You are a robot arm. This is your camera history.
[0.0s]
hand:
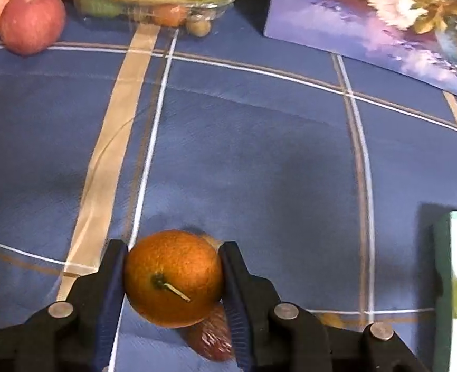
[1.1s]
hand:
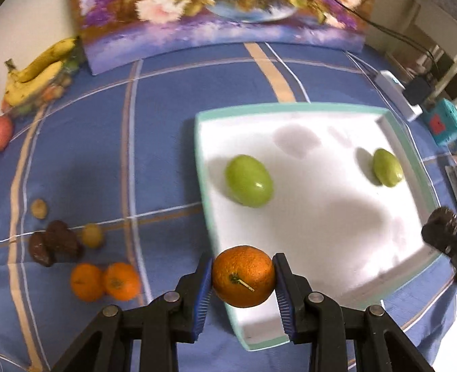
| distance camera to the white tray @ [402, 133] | 226 mm |
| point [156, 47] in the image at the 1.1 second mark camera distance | 300 mm |
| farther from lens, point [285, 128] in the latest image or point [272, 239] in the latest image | Point [285, 128] in the latest image |
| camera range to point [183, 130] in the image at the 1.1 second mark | 238 mm |
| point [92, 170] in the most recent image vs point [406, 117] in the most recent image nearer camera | Point [92, 170] in the most recent image |
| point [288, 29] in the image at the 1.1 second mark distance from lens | 313 mm |
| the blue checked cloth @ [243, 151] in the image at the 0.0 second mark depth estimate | 278 mm |
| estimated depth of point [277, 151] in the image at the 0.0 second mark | 285 mm |
